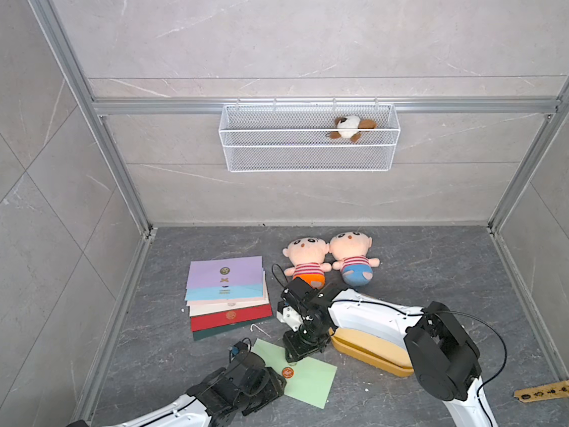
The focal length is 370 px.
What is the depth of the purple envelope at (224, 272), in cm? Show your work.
Opposite edges: (187, 275), (262, 270)
Actual size ≈ 22.3 cm
Apparent size = sqrt((262 - 187)^2 + (275 - 270)^2) = 75 px
Depth = focal length * actual size / apparent size = 370 * 22.3 / 75 = 110.0 cm
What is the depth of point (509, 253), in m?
1.22
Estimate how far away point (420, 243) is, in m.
1.19
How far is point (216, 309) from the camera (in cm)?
101.3
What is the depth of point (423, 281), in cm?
108.8
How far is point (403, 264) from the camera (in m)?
1.13
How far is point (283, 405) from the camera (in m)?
0.86
